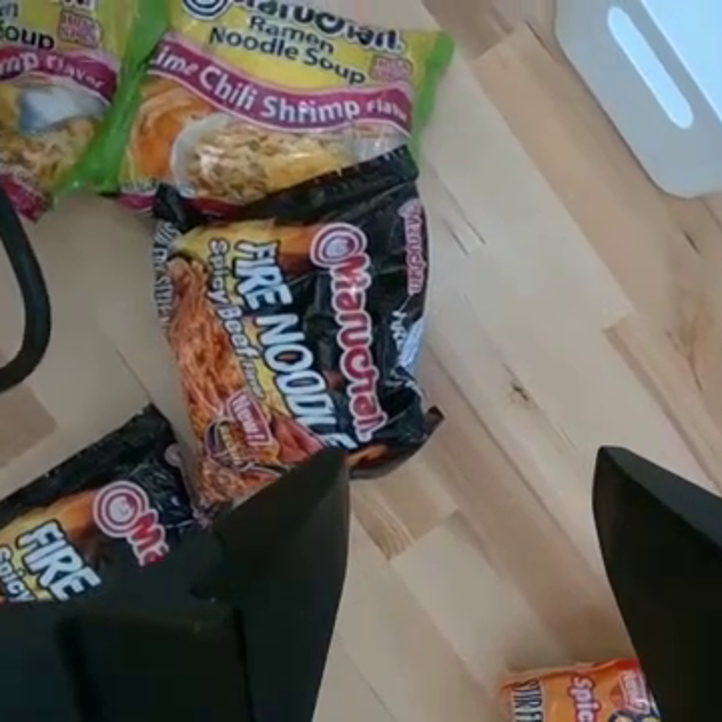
pointing line of jaws within 3 cm of the black packet at (291,331)
Reply YES or NO.
Answer: NO.
Tool tip moves 7.3 cm along its heading. Still short of the black packet at (291,331) afterwards? Reply YES or NO.
Answer: YES.
